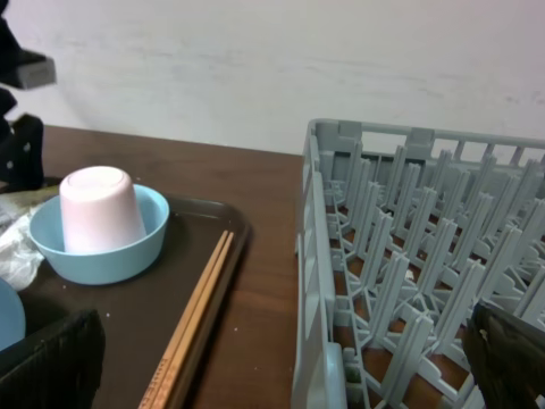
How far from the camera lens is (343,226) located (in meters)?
0.41

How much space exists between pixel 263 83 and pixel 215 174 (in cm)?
16.3

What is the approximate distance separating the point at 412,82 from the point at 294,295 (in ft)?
1.24

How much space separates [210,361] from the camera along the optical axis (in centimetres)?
27.4

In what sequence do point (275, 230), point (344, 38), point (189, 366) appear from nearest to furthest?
point (189, 366) < point (275, 230) < point (344, 38)

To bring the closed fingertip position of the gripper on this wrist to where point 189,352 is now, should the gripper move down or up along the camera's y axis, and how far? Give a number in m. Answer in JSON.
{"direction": "down", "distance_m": 0.074}

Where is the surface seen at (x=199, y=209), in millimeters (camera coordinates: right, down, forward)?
(-87, 6, 440)

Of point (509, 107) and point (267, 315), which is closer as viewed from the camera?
point (267, 315)

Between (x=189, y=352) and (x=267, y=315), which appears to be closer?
(x=189, y=352)

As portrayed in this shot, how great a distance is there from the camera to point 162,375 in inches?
10.01

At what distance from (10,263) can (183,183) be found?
22.7 centimetres

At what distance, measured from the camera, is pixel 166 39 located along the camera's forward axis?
556 millimetres

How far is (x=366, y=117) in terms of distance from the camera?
0.57 meters

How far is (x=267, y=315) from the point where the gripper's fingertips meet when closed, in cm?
22.9

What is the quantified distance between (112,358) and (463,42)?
1.840 feet

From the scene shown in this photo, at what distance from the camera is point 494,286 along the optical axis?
0.32 metres

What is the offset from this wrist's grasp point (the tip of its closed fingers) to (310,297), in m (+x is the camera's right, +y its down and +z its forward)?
(0.022, 0.022, 0.131)

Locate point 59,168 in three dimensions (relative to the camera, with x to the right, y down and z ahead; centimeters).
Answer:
(-29.8, -5.0, 51.8)

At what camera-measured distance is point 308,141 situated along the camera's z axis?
1.387 feet

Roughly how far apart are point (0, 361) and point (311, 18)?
54.3 cm

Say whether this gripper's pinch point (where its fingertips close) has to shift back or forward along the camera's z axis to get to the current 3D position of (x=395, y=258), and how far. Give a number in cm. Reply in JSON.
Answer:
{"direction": "forward", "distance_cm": 16.0}

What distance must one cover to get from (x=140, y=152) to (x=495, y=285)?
50.7cm

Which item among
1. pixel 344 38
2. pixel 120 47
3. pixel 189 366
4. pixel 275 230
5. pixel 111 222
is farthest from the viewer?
pixel 120 47

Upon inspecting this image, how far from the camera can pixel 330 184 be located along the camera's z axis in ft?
1.58

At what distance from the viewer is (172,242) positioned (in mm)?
387

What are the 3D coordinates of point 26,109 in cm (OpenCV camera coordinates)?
(-43.2, -16.7, 64.9)

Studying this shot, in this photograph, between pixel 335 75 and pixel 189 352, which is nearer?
pixel 189 352
